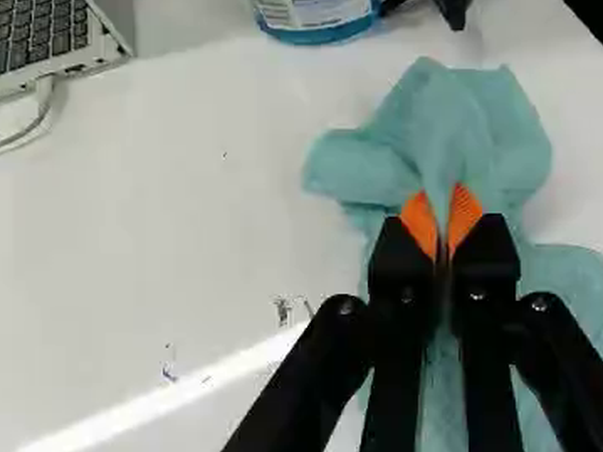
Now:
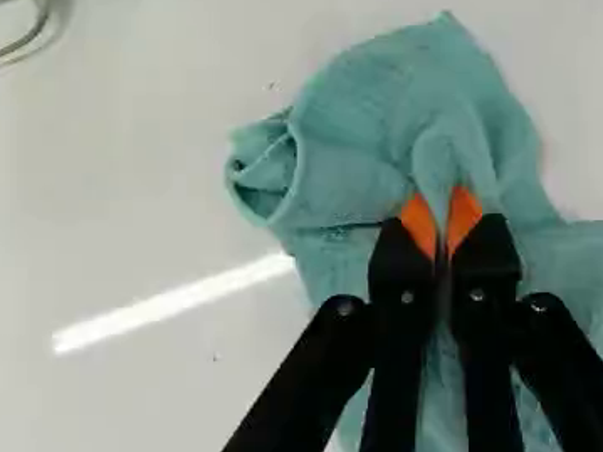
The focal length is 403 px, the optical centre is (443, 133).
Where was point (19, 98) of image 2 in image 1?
[18, 177]
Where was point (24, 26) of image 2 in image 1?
[28, 118]
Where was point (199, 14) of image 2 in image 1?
[169, 103]
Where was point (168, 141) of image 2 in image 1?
[139, 203]
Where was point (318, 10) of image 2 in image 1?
[265, 94]
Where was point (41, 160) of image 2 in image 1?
[33, 225]
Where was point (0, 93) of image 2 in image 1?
[3, 173]
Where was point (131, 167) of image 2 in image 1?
[108, 225]
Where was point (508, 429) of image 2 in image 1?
on the gripper
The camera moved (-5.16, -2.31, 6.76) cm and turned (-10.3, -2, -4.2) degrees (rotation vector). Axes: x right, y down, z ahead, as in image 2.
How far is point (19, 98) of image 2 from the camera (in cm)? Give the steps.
Same point in image 1: (18, 177)
Lens distortion: too large to triangulate
Estimated depth ≈ 24.1 cm
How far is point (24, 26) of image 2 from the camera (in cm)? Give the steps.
Same point in image 1: (28, 118)
Lens distortion: too large to triangulate
Estimated depth ≈ 25.8 cm
